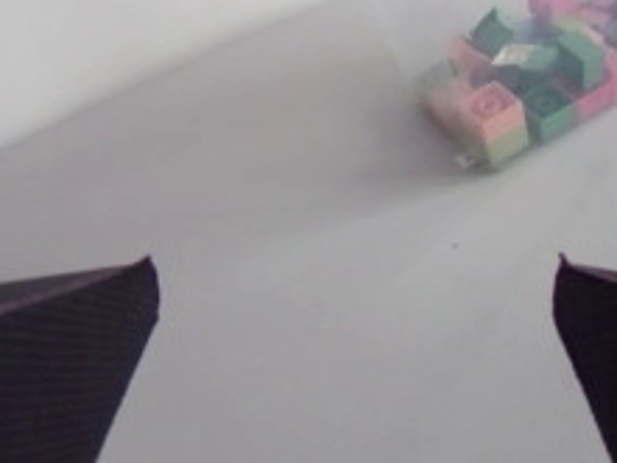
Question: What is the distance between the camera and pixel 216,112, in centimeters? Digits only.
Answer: 61.1

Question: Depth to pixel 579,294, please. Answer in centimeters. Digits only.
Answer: 10.2

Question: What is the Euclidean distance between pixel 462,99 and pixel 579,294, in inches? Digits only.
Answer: 11.3

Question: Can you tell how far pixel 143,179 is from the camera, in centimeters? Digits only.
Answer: 56.8

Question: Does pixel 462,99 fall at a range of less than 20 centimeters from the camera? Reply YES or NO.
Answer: NO

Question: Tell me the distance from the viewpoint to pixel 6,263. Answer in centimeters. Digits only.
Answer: 54.7

